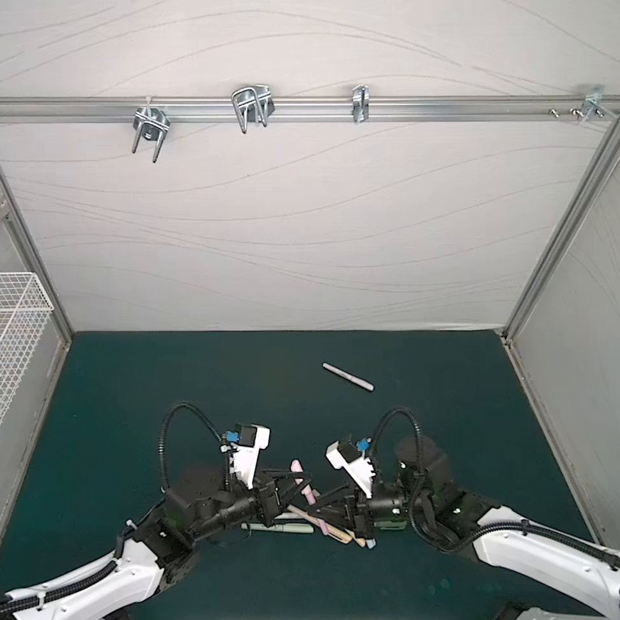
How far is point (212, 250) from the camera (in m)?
1.09
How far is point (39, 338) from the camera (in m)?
0.78
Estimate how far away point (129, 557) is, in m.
0.57
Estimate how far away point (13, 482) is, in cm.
101.6
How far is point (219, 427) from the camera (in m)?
0.69
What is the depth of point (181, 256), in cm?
108.6
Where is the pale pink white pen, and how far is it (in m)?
(349, 376), 1.150 m
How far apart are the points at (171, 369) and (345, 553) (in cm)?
60.0
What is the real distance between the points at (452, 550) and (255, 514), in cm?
27.2
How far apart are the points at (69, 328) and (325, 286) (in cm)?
68.2
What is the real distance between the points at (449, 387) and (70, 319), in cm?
98.2
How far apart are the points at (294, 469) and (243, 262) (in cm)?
56.7
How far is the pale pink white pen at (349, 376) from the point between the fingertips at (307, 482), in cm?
45.8
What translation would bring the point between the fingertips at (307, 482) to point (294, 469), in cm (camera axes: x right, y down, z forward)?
-2.1, -2.4, -1.0
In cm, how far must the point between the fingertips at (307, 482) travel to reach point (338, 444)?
8.5
